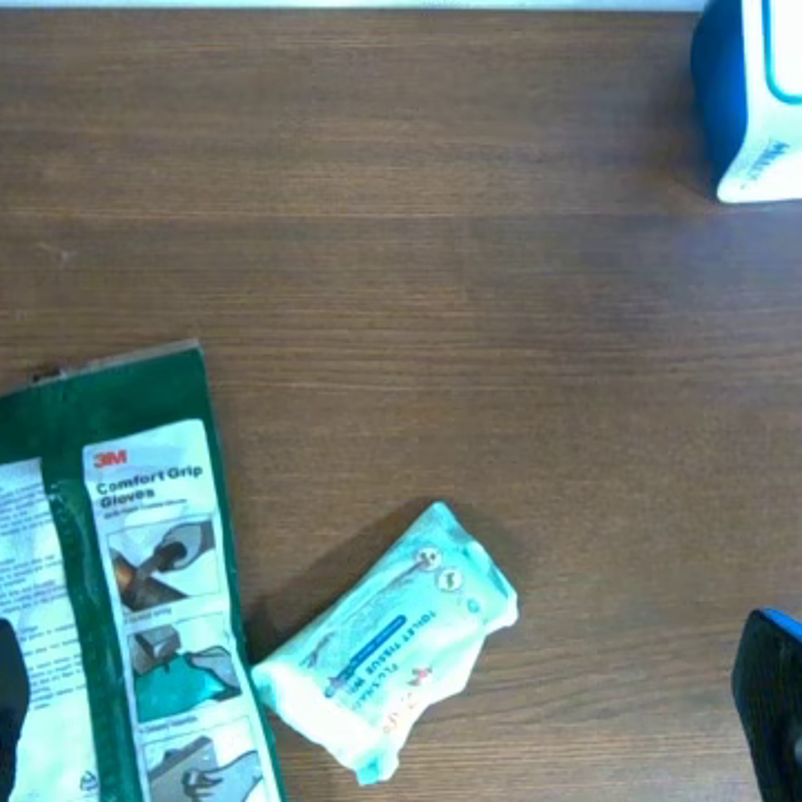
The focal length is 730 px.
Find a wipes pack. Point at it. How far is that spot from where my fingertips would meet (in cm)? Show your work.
Where the fingertips would meet: pixel (378, 658), depth ~ 9.5 cm
Wipes pack: pixel (379, 658), depth ~ 31.8 cm
Ahead = object depth - fingertip depth = 31.8 - 9.5 = 22.3 cm
Right of the fingertips ~ -0.2 cm
Down from the fingertips ~ 7.9 cm
Straight-line distance = sqrt(ahead**2 + right**2 + down**2) = sqrt(22.3**2 + (-0.2)**2 + 7.9**2) = 23.7 cm
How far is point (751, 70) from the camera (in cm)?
37.6
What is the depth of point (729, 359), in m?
0.406
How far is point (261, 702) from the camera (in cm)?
32.6
